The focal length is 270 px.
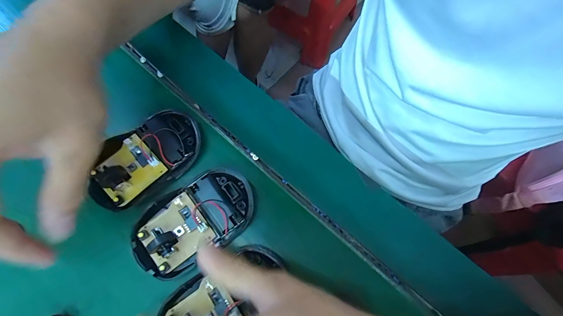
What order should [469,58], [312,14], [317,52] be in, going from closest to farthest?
1. [469,58]
2. [312,14]
3. [317,52]

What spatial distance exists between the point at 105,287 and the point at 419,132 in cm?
33.7

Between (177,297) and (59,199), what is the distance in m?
0.103

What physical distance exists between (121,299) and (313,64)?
3.793 ft

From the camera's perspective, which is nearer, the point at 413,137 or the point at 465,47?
the point at 465,47

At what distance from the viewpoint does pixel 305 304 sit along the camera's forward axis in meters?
0.142

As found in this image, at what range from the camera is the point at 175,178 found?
22.4 centimetres

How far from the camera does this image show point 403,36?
0.859 ft

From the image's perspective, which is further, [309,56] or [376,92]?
[309,56]

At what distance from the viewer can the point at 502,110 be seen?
22.3 centimetres

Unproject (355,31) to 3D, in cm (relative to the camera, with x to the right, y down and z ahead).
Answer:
(9.8, -16.8, 35.9)

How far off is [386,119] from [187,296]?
0.277 m

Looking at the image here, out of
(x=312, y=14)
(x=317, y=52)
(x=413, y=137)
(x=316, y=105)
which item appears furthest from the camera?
(x=317, y=52)

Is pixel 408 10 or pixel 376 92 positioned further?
pixel 376 92

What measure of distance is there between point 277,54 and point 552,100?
3.406 ft

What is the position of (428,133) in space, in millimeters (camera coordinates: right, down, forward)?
(167, -28, 307)

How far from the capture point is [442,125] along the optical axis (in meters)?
0.294

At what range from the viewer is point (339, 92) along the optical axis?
15.20 inches

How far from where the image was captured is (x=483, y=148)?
29.5 cm

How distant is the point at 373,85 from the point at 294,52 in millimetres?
926

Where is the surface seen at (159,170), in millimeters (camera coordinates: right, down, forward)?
(-102, 10, 221)

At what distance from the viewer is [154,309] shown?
19.3cm

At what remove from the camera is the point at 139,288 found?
0.659ft
